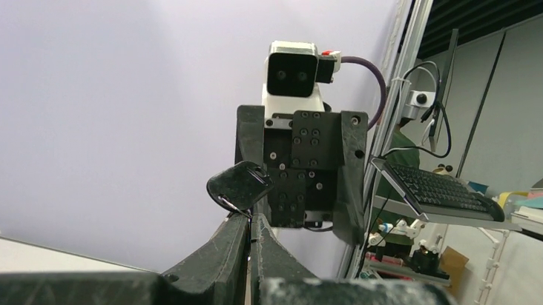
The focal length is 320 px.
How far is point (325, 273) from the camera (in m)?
0.870
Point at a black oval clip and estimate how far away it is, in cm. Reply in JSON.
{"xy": [238, 186], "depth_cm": 14.6}
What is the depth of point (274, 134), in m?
0.276
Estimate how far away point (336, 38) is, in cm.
79.5
